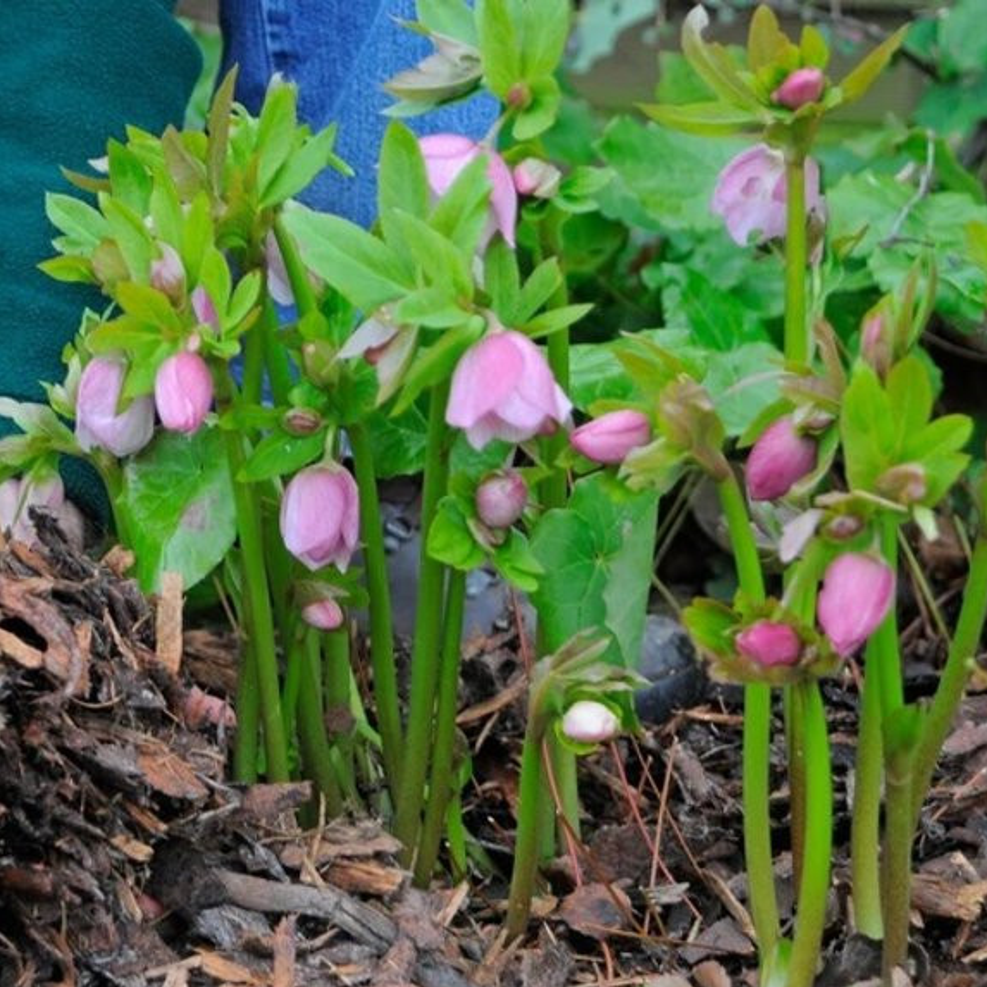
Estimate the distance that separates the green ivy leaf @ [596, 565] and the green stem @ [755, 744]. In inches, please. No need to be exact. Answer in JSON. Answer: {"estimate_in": 4}
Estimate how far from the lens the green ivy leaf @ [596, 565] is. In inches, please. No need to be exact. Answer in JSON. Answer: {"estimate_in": 45}
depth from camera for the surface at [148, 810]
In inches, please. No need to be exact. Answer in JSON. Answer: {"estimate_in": 44}
